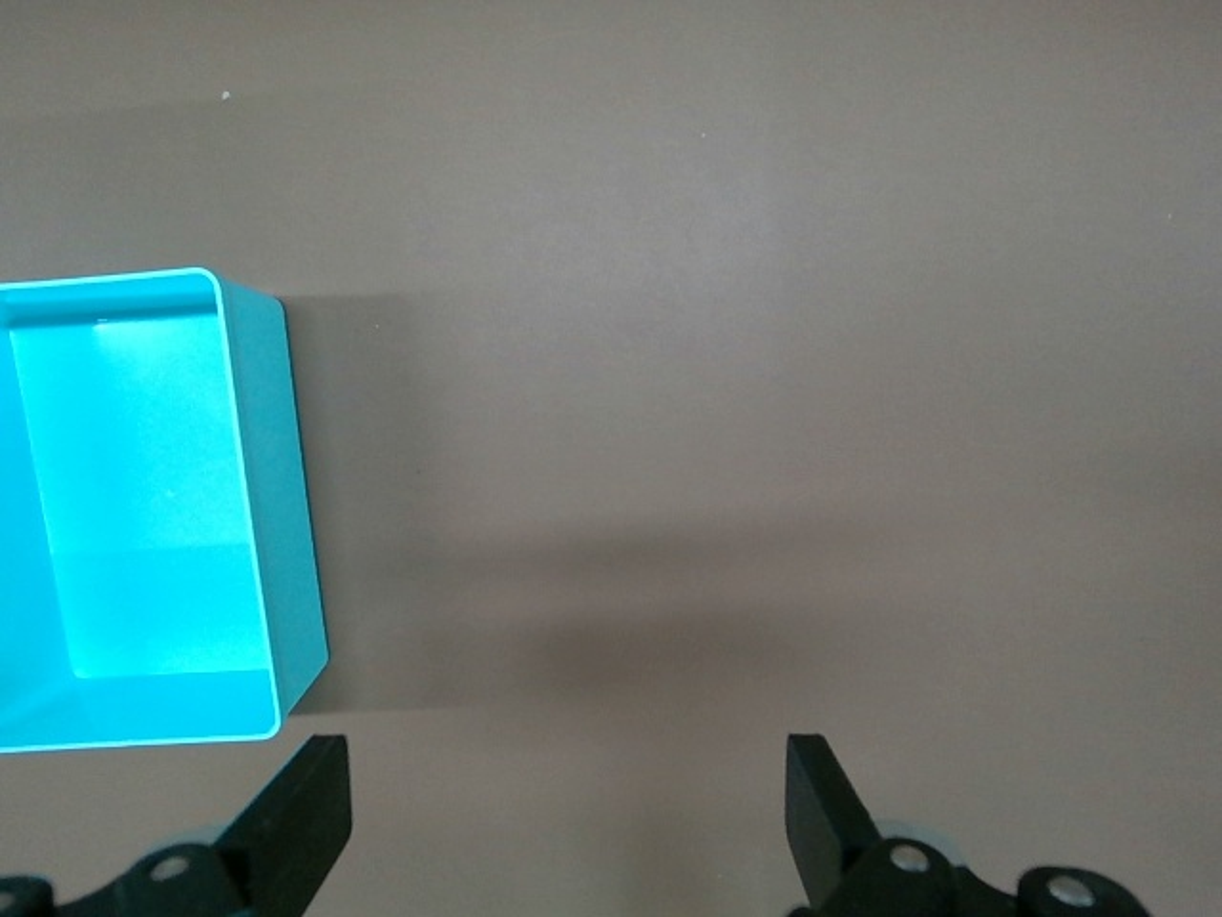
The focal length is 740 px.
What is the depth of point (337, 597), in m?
0.600
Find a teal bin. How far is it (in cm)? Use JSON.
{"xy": [163, 610], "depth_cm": 60.6}
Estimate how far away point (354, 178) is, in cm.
54.7
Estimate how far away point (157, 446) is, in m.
0.585
